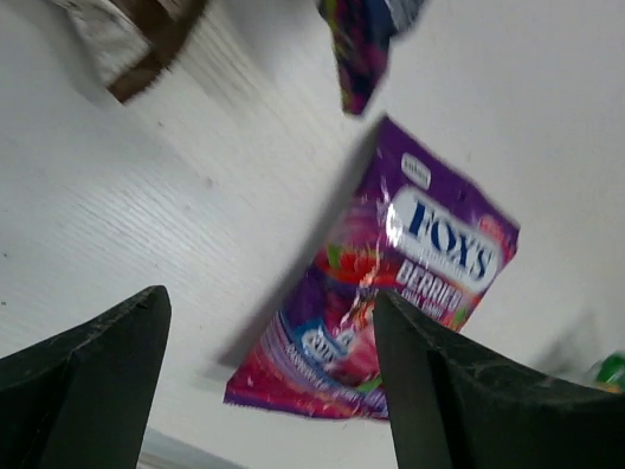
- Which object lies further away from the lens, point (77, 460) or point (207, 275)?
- point (207, 275)
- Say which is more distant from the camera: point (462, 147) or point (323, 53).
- point (462, 147)
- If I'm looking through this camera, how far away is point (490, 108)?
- 10.7 in
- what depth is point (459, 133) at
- 10.7 in
